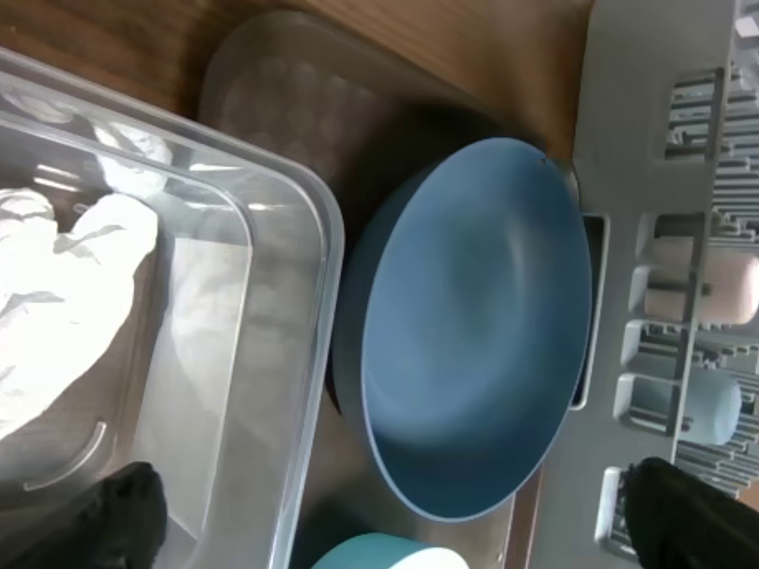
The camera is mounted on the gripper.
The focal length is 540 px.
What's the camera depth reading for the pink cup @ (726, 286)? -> 41.7 cm
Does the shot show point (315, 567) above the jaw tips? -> no
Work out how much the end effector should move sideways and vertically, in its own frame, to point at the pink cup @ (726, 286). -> right: 26.3 cm; down: 10.3 cm
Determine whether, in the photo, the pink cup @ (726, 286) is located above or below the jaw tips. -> above
